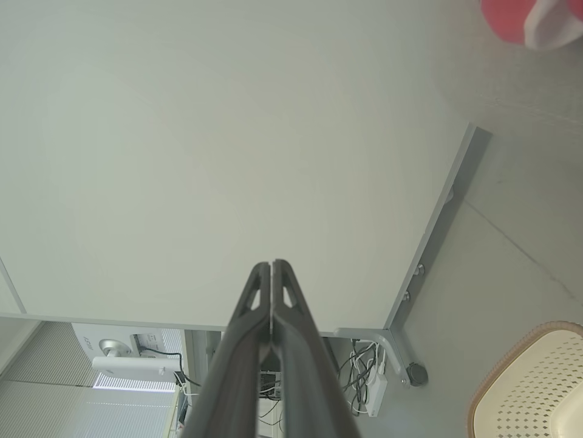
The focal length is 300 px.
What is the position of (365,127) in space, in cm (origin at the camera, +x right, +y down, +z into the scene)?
(16.1, -19.9, 68.4)

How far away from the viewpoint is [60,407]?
7.869 feet

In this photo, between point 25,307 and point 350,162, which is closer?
point 350,162

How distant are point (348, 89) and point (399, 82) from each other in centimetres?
10.5

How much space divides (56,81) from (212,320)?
72.2cm

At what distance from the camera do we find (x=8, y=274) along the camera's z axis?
0.763m

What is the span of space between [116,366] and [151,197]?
0.963m

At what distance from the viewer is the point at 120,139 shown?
2.104ft

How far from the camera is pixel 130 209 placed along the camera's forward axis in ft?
2.356

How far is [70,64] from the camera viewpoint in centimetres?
56.3

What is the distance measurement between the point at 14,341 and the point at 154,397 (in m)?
1.373

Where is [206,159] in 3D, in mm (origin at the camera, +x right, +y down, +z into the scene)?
(-195, -134, 682)

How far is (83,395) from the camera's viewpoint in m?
2.530

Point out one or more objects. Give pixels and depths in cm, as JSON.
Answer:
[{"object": "basket", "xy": [561, 382], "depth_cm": 44.1}, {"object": "clothing", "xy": [542, 19], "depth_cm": 16.9}]

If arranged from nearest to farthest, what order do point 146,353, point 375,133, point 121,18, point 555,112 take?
point 555,112, point 121,18, point 375,133, point 146,353

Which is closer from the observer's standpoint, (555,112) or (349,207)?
(555,112)

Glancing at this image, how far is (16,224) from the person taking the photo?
2.284 ft

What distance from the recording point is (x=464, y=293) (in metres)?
0.758
